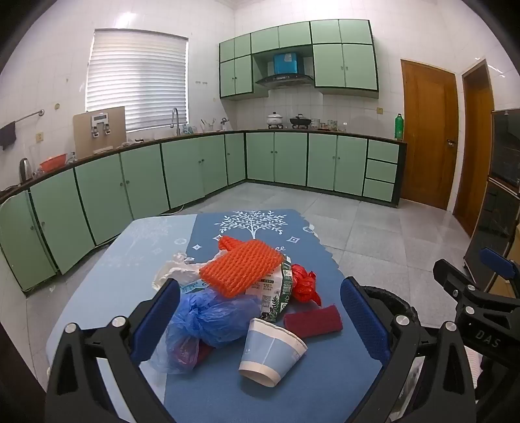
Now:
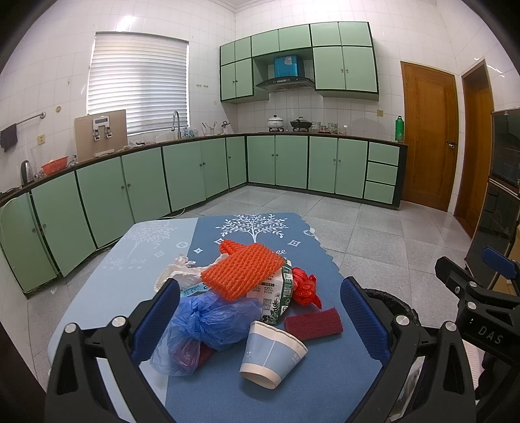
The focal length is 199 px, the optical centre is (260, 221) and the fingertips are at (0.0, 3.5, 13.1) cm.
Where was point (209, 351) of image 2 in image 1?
[207, 348]
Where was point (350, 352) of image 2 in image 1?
[349, 350]
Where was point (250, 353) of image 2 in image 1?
[249, 351]
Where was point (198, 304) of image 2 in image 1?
[197, 301]
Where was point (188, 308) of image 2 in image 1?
[186, 305]
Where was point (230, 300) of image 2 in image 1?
[229, 297]
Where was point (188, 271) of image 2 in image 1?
[187, 267]
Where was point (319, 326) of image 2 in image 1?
[318, 323]
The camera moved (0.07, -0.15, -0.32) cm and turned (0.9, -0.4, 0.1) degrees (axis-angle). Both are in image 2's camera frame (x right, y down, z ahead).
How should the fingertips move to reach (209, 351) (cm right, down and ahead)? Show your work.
Same point in image 1: (207, 348)
Lens distortion: too large to triangulate
Depth by eye ~ 22.6 cm
Right of the camera ~ -7.1 cm
Down from the camera ~ 17.9 cm
From the fingertips = (right, down, depth) - fingertips = (-7.1, 17.9, 22.6) - (0.0, 3.5, 13.1) = (-7.1, 14.4, 9.5) cm
Is that point where the fingertips would close? no
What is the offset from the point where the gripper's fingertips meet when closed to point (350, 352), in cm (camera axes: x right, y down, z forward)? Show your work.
Same point in image 1: (349, 350)
Lens distortion: too large to triangulate
Depth by eye ~ 22.1 cm
Right of the camera ~ 13.0 cm
Down from the camera ~ 18.9 cm
From the fingertips = (right, down, depth) - fingertips = (13.0, 18.9, 22.1) - (0.0, 3.5, 13.1) = (13.0, 15.4, 9.0) cm
Is that point where the fingertips would close? no
